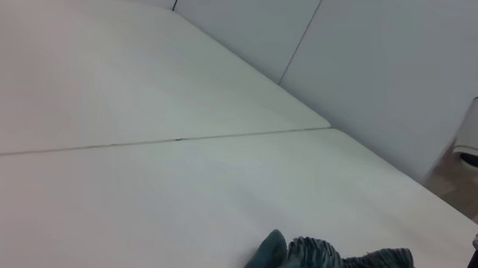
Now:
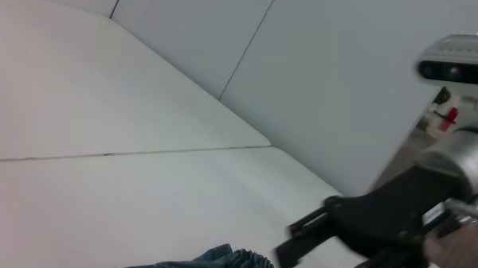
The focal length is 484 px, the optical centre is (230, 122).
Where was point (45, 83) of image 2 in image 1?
[122, 77]
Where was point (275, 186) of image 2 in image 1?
[337, 166]
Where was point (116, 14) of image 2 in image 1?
[178, 6]
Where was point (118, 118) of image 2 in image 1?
[187, 106]
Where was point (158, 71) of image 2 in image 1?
[220, 60]
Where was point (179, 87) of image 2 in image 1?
[241, 75]
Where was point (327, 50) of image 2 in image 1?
[387, 30]
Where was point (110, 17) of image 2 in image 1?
[172, 10]
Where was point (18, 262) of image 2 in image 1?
[117, 233]
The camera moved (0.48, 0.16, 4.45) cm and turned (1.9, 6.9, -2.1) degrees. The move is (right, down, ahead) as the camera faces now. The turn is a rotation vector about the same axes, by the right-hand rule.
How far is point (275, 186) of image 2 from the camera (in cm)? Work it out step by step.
Match in image 1: (337, 166)
Lens distortion: small
Corrected for the turn = (337, 166) rotated by (-1.9, -6.9, 2.1) degrees = (276, 184)
Parallax in y = 184 - 186 = -2 px, too small to triangulate
Estimated depth ≈ 78.8 cm
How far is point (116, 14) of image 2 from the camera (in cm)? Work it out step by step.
Match in image 1: (178, 6)
Lens distortion: small
Corrected for the turn = (178, 6) rotated by (-1.9, -6.9, 2.1) degrees = (123, 18)
Parallax in x = 123 - 116 = 7 px, too small to triangulate
Estimated depth ≈ 126.6 cm
